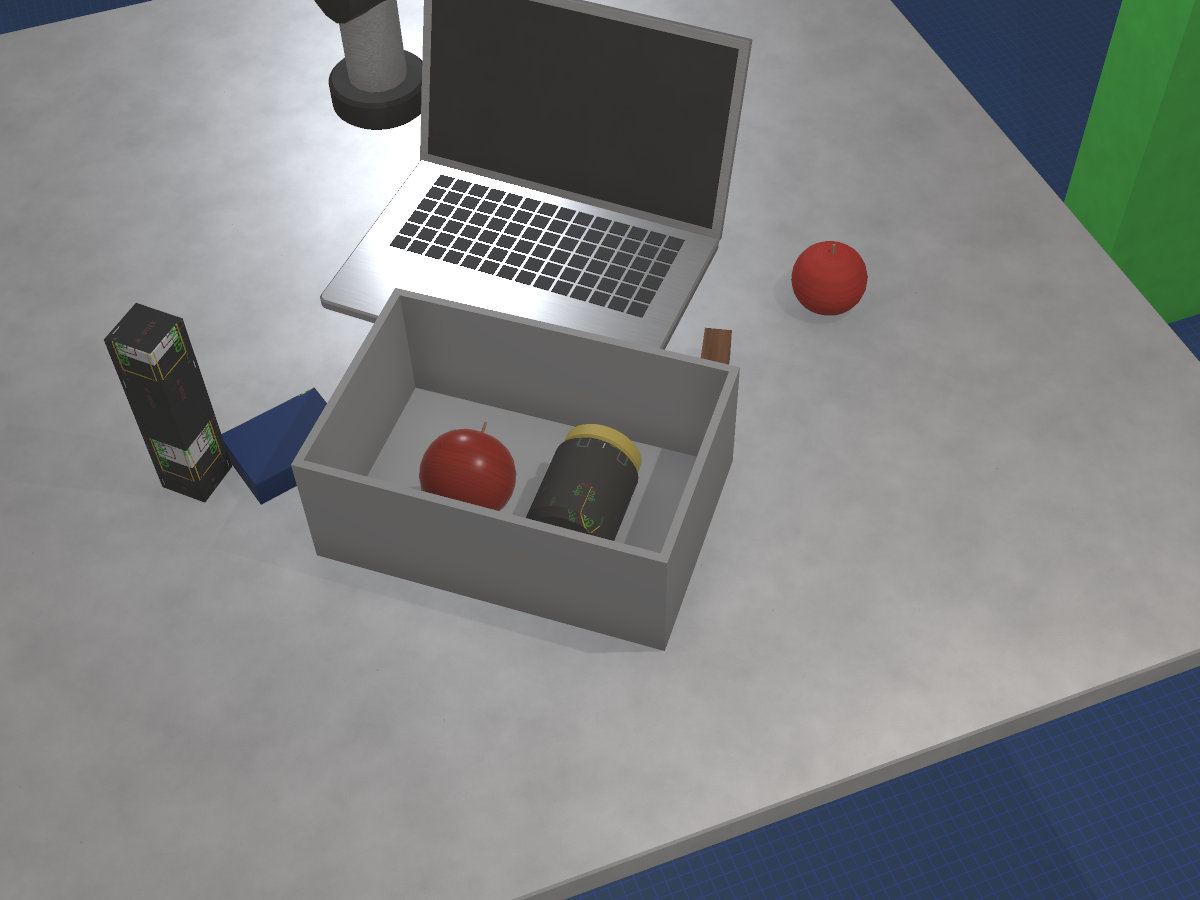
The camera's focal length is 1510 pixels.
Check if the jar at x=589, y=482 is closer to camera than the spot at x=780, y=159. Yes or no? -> Yes.
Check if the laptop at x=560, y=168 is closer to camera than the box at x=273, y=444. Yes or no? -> No.
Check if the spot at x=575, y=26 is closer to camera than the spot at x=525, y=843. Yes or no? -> No.
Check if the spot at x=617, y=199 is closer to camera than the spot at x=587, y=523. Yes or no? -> No.
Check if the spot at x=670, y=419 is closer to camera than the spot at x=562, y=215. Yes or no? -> Yes.
